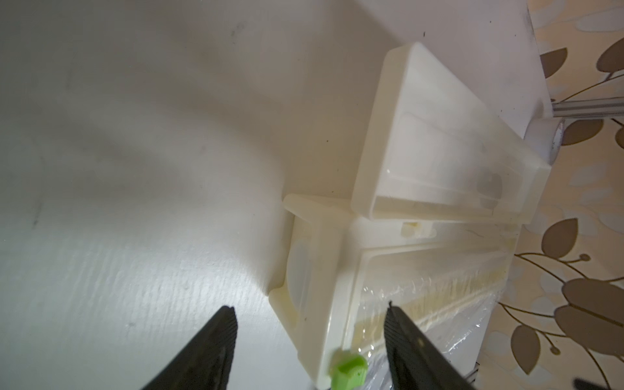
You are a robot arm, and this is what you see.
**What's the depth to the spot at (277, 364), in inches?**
7.8 in

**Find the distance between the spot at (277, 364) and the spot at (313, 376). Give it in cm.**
10.1 cm

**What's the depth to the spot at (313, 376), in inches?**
4.6 in

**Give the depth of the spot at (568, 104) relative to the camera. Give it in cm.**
58.2 cm

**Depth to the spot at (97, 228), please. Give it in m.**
0.112 m

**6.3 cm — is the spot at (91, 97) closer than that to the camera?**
no

